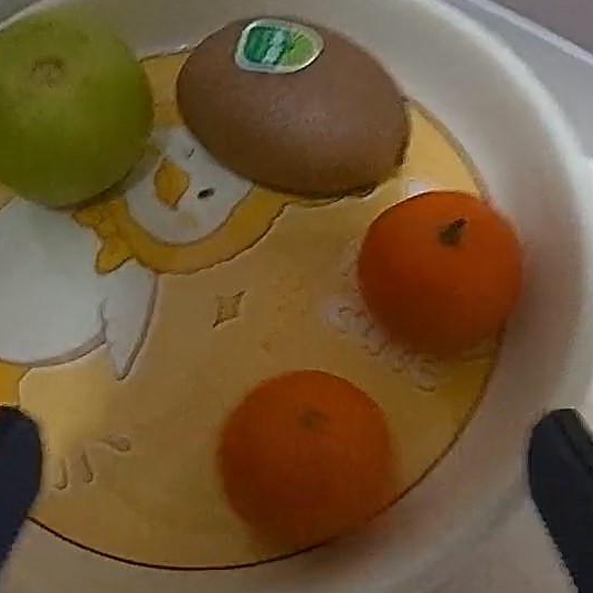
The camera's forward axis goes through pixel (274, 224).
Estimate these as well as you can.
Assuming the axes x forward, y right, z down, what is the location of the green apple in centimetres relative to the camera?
(16.1, -5.5, -3.3)
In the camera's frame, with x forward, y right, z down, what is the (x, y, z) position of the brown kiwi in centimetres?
(16.6, 0.4, -3.0)
